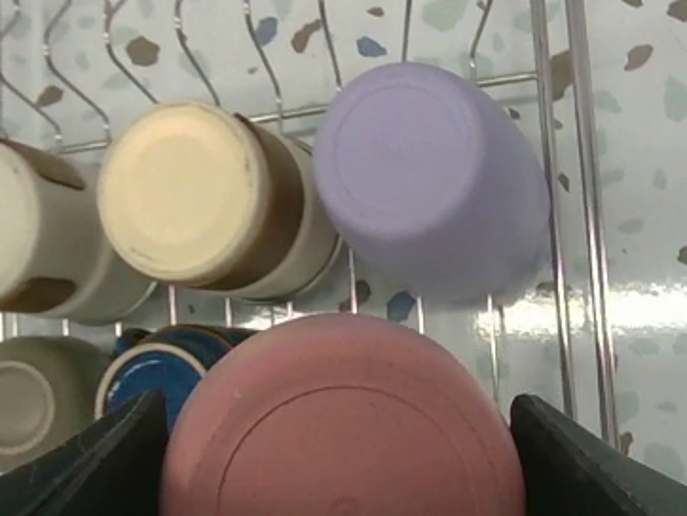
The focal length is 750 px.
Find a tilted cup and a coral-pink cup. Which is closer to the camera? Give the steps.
Tilted cup: at (433, 198), depth ≈ 21.1 cm
Coral-pink cup: at (340, 503), depth ≈ 10.6 cm
Compare the depths: 10.6 < 21.1
Answer: coral-pink cup
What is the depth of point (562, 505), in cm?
11.1
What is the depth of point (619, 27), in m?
0.328
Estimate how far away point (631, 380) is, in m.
0.320
